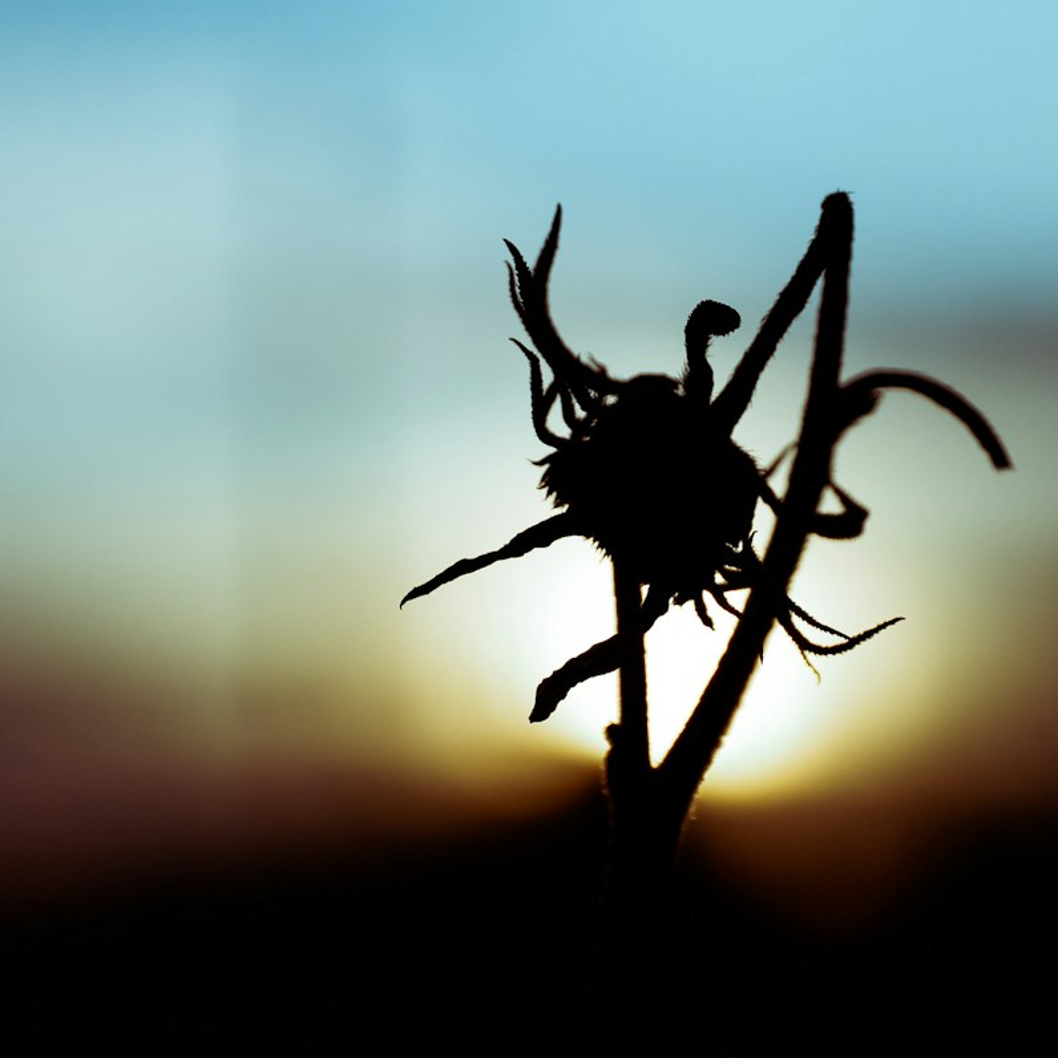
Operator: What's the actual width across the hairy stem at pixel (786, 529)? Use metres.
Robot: 0.003 metres, roughly.
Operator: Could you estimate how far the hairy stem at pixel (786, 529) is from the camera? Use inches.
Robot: That's 9.5 inches.
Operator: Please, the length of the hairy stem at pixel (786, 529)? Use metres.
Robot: About 0.059 metres, I think.
